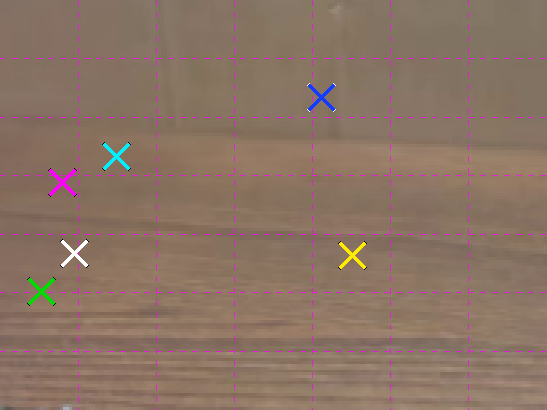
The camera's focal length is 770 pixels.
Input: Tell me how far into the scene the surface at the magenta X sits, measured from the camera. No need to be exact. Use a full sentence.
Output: In this image, the depth of the surface at the magenta X is roughly 24 inches.
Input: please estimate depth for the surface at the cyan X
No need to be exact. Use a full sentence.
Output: The surface at the cyan X appears at a camera distance of 26 inches.
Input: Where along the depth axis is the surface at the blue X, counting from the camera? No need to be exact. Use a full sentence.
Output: By my estimate, the surface at the blue X is 26 inches from the camera.
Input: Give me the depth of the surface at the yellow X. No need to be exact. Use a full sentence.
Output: The range from the camera to the surface at the yellow X is 19 inches.
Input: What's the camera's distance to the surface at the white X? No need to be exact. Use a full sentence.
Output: The camera sees the surface at the white X at a depth of 21 inches.
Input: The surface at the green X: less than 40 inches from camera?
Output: yes
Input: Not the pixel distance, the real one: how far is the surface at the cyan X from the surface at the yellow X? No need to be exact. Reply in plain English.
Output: Straight-line distance, the surface at the cyan X to the surface at the yellow X: 10 inches.
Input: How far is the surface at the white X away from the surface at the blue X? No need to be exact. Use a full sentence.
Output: As the crow flies, the surface at the white X to the surface at the blue X is 9 inches.
